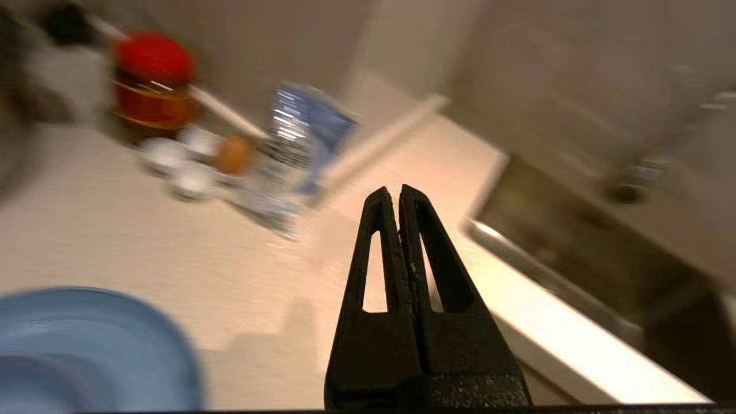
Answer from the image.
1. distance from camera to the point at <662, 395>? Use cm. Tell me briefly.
Looking through the camera, the point at <662, 395> is about 42.1 cm away.
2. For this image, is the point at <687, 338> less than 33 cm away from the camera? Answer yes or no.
No.
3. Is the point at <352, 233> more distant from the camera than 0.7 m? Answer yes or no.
No.
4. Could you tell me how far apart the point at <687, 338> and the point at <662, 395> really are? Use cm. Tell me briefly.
The point at <662, 395> lies at a distance from the point at <687, 338> of about 18.3 cm.
